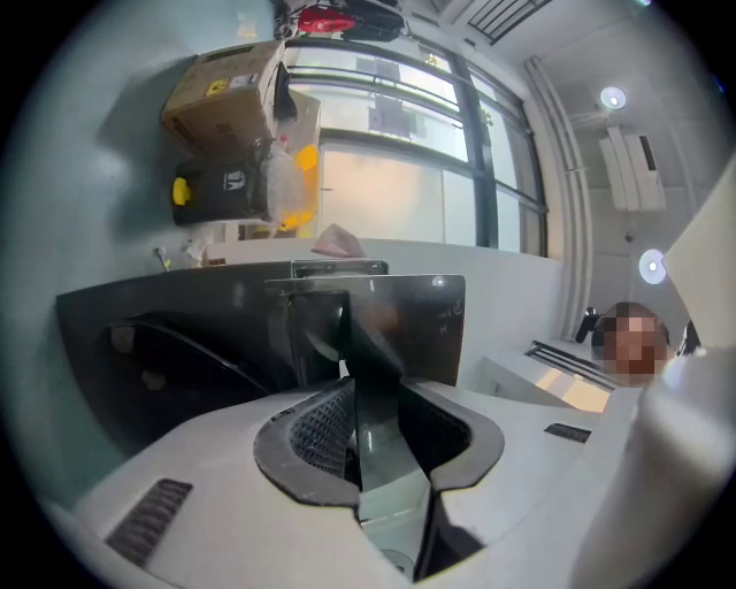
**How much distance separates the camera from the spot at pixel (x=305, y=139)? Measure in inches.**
Roughly 30.2 in.

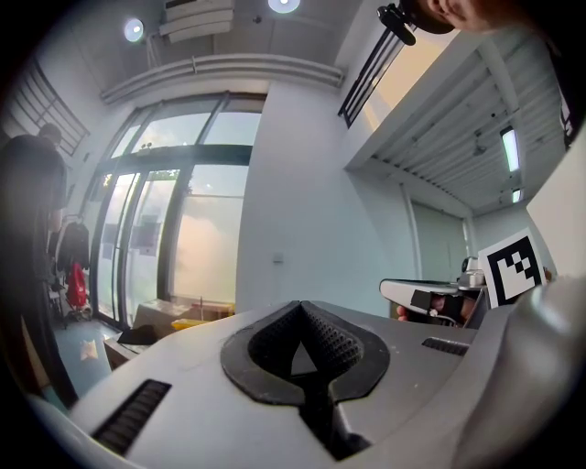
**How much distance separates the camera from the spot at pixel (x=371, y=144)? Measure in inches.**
Roughly 49.6 in.

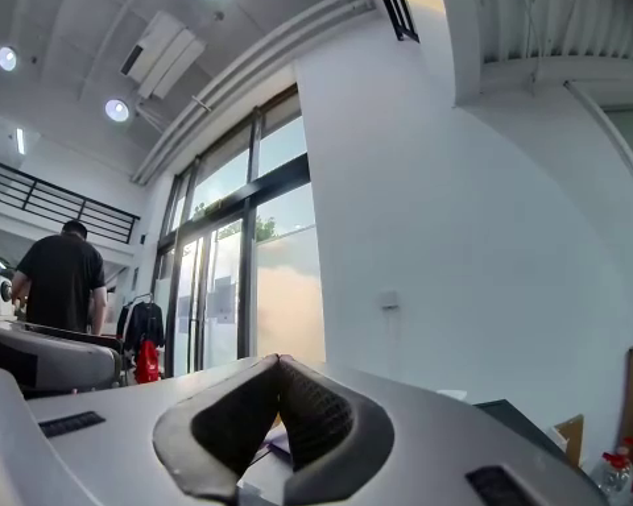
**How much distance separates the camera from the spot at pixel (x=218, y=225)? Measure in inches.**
Roughly 97.6 in.

